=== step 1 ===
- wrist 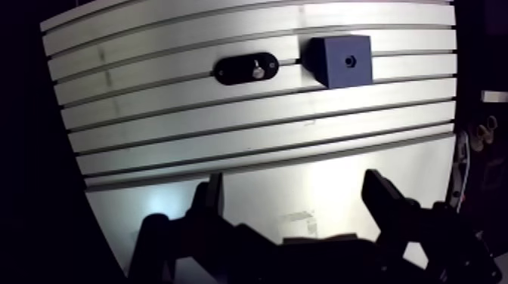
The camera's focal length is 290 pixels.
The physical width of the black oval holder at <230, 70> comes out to 4.6 cm.
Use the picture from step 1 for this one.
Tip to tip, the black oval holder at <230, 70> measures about 11.0 cm.
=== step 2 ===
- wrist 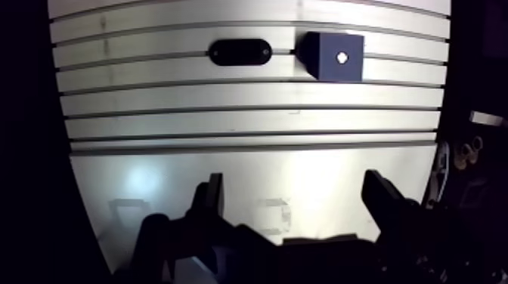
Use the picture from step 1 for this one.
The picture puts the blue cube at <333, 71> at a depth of 39.9 cm.
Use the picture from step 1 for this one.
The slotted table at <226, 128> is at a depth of 50.8 cm.
